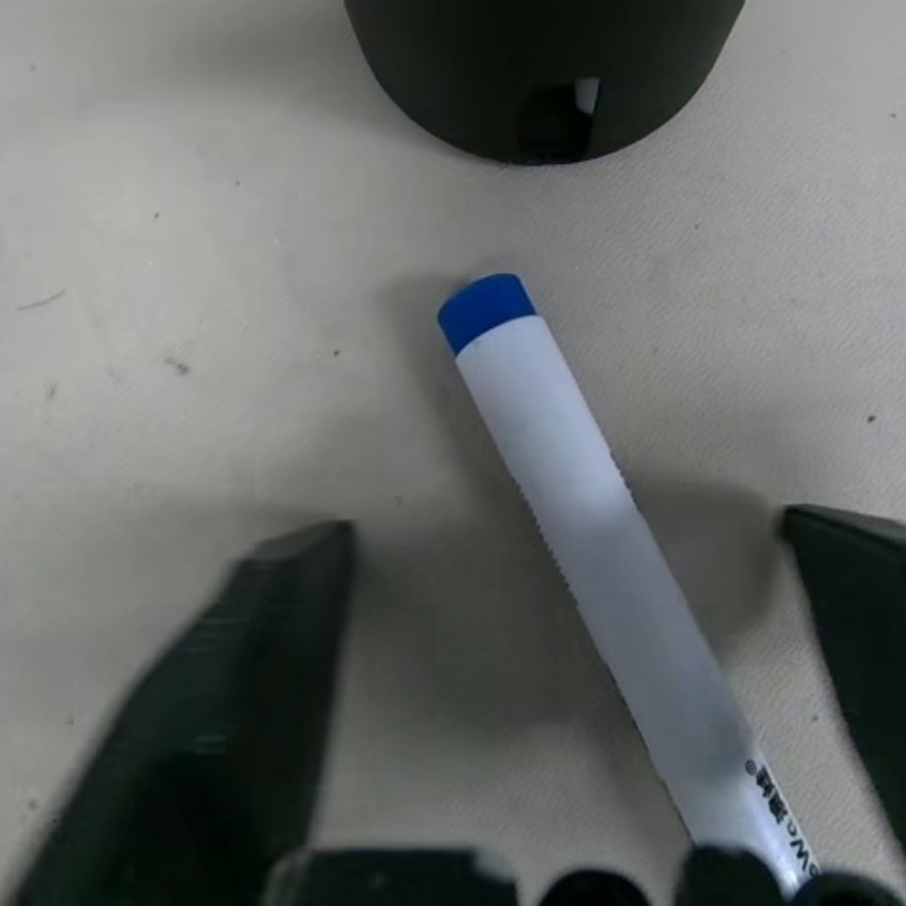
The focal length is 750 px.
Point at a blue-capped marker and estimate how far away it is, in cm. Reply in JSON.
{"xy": [523, 387], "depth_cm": 10.4}
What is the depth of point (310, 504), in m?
0.113
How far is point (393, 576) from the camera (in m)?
0.111
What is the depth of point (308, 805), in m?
0.077
